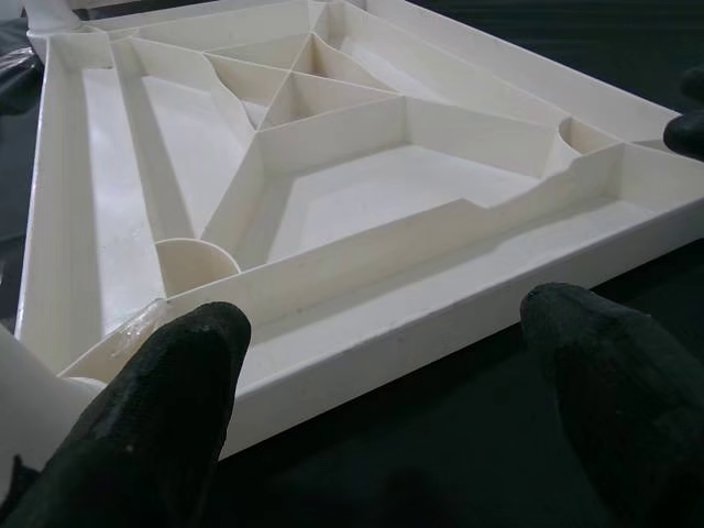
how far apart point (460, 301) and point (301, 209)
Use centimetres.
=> Close to 12.3 cm.
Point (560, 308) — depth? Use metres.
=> Its depth is about 0.087 m.
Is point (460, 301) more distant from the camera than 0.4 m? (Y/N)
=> N.
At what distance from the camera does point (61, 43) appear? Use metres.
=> Looks like 0.386 m.
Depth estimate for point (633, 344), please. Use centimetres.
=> That's 6.9 cm.
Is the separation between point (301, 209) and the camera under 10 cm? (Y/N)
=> N.
